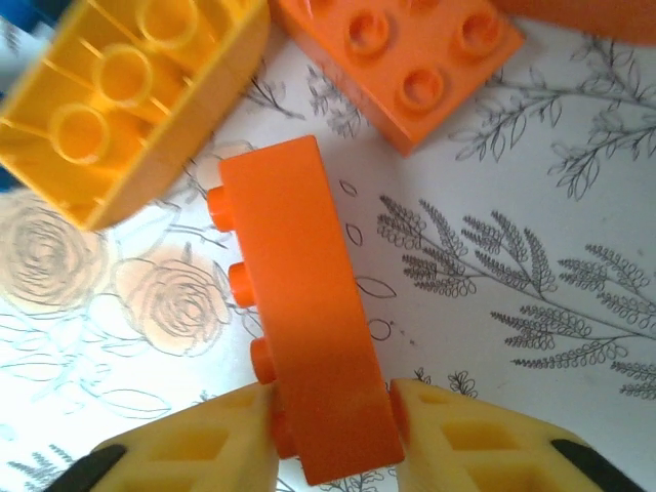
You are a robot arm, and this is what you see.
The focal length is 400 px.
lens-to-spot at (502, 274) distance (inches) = 4
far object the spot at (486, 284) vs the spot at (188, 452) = spot at (486, 284)
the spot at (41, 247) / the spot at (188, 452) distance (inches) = 3
